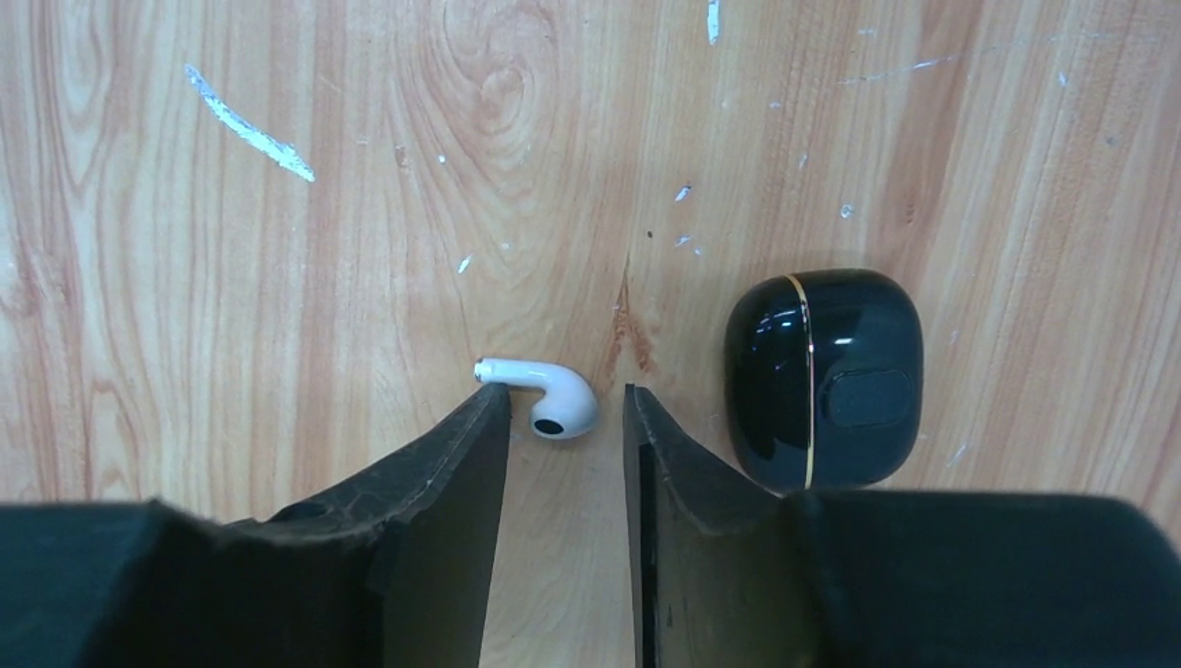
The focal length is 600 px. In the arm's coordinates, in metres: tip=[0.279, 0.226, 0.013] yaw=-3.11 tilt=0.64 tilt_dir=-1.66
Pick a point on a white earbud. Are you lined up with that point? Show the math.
White earbud: pixel (563, 416)
Going straight down, the gripper lands at: (560, 402)
Error right in the picture ≈ 0.000 m
Error up in the picture ≈ -0.003 m
Picture right, in the arm's axes = (cos(yaw), sin(yaw)) = (cos(-3.11), sin(-3.11)) = (-1.000, -0.032)
Picture up, in the arm's axes = (-sin(yaw), cos(yaw)) = (0.032, -1.000)
Move = error right · picture right + error up · picture up = 0.000 · (-1.000, -0.032) + (-0.003) · (0.032, -1.000) = (0.000, 0.003) m
New position = tip + move = (0.279, 0.226) + (0.000, 0.003) = (0.279, 0.229) m
Distance to move = √(0.000² + 0.003²) = 0.003 m
Lined up (within 0.02 m)? 0.003 < 0.02, so yes
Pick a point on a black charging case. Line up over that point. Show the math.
Black charging case: pixel (822, 327)
Going straight down, the gripper lands at: (560, 402)
Error right in the picture ≈ 0.056 m
Error up in the picture ≈ 0.023 m
Picture right, in the arm's axes = (cos(yaw), sin(yaw)) = (cos(-3.11), sin(-3.11)) = (-1.000, -0.032)
Picture up, in the arm's axes = (-sin(yaw), cos(yaw)) = (0.032, -1.000)
Move = error right · picture right + error up · picture up = 0.056 · (-1.000, -0.032) + 0.023 · (0.032, -1.000) = (-0.055, -0.025) m
New position = tip + move = (0.279, 0.226) + (-0.055, -0.025) = (0.224, 0.201) m
Distance to move = √((-0.055)² + (-0.025)²) = 0.060 m
Already lined up (within 0.02 m)? 0.060 ≥ 0.02, so no
